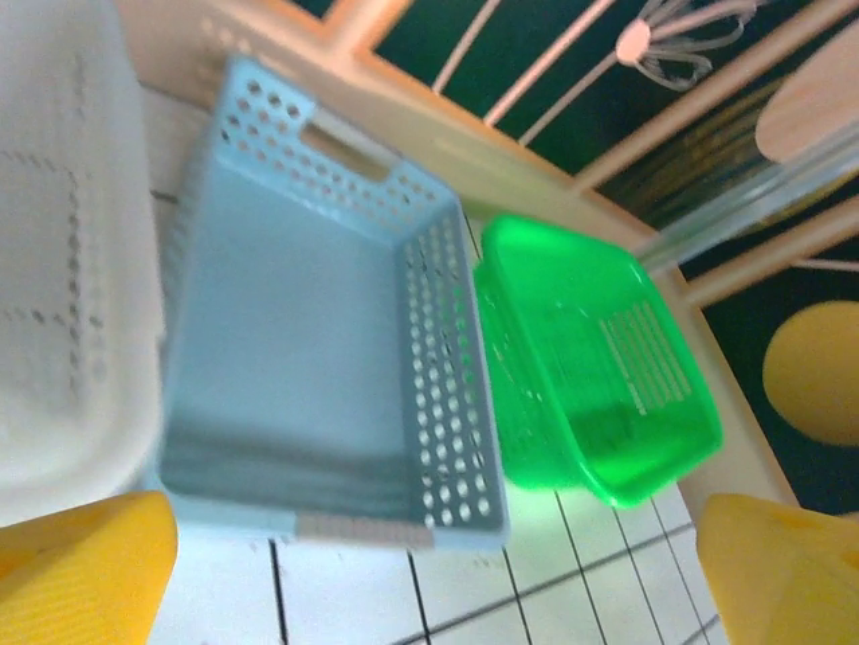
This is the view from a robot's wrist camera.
Side of the gripper the white basket @ 82,319 is on (as seen in the image): left
The correct sideways move for the gripper to avoid the light blue basket @ 329,409 is to the right.
toward the light blue basket @ 329,409, the camera-relative depth direction for the white basket @ 82,319: farther
